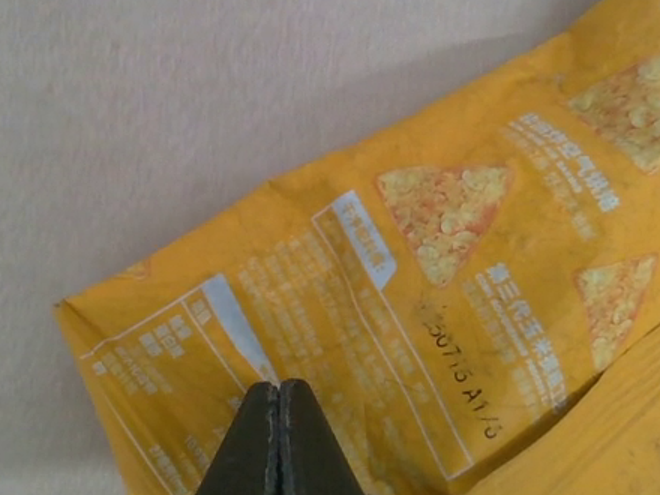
### what depth is pixel x=234, y=105 at
I need it in millimetres.
~103 millimetres

### camera to pixel x=509, y=212 distance pls
I need it in millimetres.
~101 millimetres

### Depth to pixel x=375, y=324, please. I need it in millimetres.
~98 millimetres

### What's the distance to pixel x=17, y=69 from the camera position, in millimetres?
~95 millimetres

### Is distance camera to pixel x=362, y=221 smaller than 190 millimetres? Answer yes or no.
yes

### Does pixel x=377, y=164 fall at a range of less than 200 millimetres from the camera? Answer yes or no.
yes

### Say the depth of pixel x=572, y=375. I need it in millimetres.
~106 millimetres

